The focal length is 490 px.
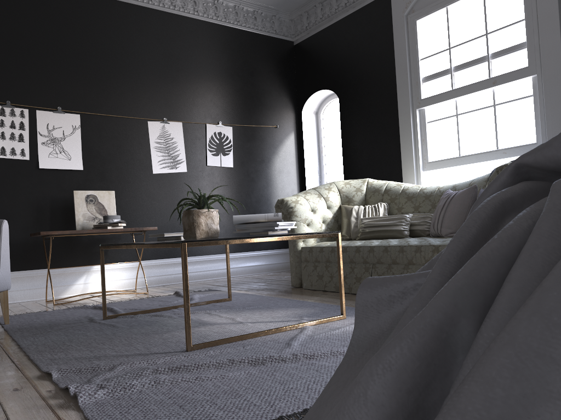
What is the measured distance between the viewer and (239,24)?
6927 mm

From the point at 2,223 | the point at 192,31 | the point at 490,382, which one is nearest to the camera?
the point at 490,382

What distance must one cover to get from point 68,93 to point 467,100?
4.42 m

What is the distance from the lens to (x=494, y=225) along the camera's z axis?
25.5 inches

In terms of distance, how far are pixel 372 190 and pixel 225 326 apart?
112 inches

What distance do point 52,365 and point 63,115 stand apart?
154 inches

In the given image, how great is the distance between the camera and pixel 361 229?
478cm

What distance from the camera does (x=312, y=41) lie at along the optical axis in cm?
718

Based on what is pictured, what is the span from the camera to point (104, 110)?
5.76 meters

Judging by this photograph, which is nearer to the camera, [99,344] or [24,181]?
[99,344]

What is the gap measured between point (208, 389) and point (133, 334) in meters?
1.30

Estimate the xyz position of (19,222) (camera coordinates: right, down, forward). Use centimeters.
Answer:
(-278, 3, 516)

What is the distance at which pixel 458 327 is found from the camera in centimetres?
50

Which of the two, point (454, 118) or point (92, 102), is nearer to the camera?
point (454, 118)

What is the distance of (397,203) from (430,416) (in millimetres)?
4739

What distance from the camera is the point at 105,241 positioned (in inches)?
224

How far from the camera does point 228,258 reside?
4.23 metres

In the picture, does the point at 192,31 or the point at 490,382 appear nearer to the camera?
the point at 490,382

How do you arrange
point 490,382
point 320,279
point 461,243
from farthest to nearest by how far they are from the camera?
point 320,279 > point 461,243 > point 490,382

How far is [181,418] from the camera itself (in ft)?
5.06

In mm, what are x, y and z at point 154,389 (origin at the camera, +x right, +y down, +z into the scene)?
(-481, 649, 1859)

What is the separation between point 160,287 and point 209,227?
2.91m

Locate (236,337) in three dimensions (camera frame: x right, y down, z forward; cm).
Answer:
(-23, 63, 260)
